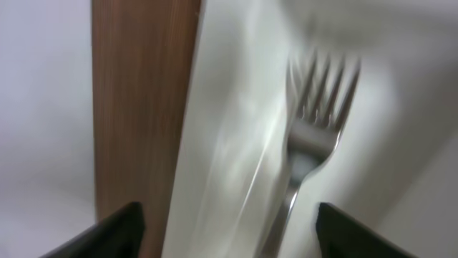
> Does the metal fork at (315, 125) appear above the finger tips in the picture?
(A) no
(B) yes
B
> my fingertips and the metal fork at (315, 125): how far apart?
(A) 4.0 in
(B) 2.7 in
B
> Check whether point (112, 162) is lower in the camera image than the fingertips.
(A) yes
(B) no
B
